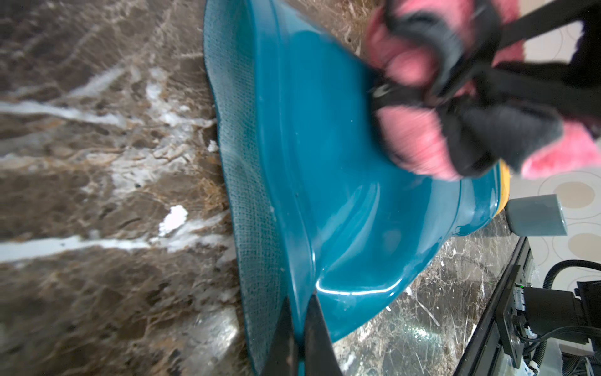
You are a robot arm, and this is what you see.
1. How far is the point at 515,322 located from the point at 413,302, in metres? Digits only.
0.255
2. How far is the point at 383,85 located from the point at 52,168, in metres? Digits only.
0.155
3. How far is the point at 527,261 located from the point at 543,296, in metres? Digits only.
0.233
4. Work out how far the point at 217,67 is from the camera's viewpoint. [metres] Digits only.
0.107
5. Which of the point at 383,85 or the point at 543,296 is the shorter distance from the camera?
point at 383,85
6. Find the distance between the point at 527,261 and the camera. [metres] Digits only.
0.481
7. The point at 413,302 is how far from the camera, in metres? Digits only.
0.180
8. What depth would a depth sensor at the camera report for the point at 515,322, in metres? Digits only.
0.297
